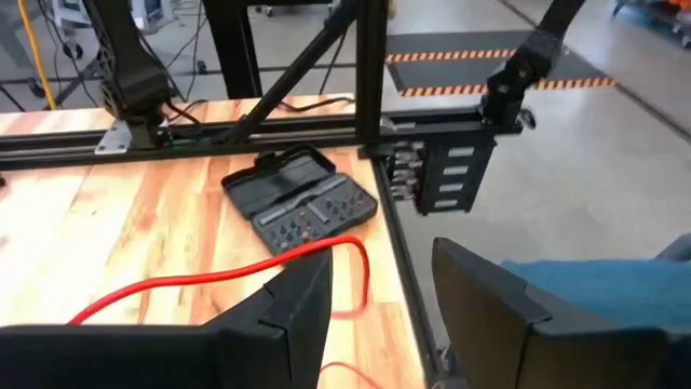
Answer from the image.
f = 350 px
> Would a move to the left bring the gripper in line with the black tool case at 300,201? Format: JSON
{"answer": true}
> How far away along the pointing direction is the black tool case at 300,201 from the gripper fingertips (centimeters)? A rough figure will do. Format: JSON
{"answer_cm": 36}
